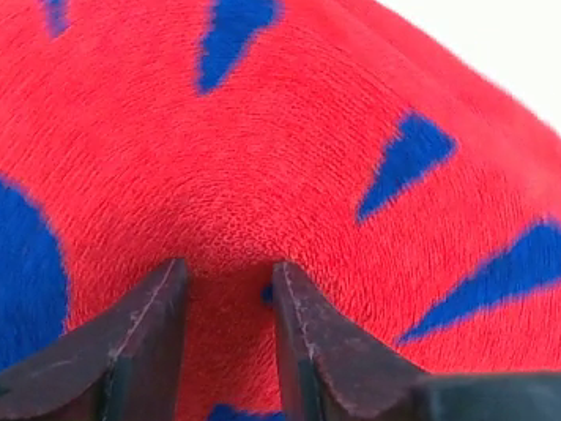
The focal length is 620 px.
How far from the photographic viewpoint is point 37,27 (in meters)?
0.127

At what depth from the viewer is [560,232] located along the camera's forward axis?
155 mm

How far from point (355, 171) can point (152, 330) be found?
0.209 ft

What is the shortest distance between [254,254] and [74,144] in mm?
48

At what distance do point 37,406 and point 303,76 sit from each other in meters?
0.094

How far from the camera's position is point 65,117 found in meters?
0.132

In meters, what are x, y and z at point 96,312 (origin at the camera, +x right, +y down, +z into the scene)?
(-0.032, 0.018, 0.106)

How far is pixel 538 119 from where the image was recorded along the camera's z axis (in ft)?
0.509

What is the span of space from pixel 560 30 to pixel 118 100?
10.5 cm

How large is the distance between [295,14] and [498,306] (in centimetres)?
8.7

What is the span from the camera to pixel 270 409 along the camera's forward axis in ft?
0.513

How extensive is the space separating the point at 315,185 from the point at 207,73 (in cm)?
3.6

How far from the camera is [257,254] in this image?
147mm

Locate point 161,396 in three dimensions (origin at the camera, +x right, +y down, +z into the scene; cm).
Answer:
(-2.3, 3.6, 11.7)

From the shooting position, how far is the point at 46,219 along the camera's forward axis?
5.36 inches

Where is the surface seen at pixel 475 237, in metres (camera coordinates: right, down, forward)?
(0.047, 0.006, 0.152)

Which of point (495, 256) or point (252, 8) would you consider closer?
point (252, 8)

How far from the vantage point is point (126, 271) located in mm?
143

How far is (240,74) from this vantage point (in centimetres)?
13.7
